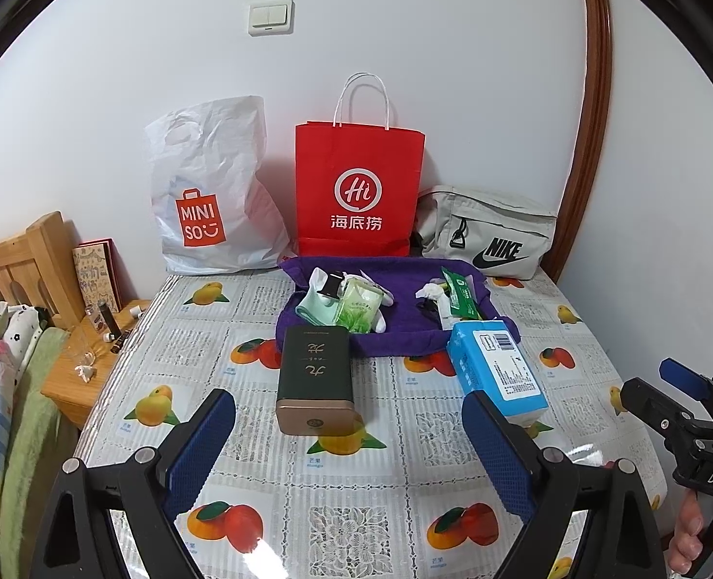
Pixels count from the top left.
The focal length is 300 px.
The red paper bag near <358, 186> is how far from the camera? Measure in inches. 20.5in.
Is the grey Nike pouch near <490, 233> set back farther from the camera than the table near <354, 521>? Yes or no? Yes.
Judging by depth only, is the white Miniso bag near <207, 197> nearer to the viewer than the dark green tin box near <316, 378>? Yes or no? No.
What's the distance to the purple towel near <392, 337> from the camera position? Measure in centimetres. 39.9cm.
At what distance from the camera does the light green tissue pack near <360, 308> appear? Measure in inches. 16.4in.
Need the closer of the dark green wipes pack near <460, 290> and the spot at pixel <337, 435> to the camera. The spot at pixel <337, 435>.
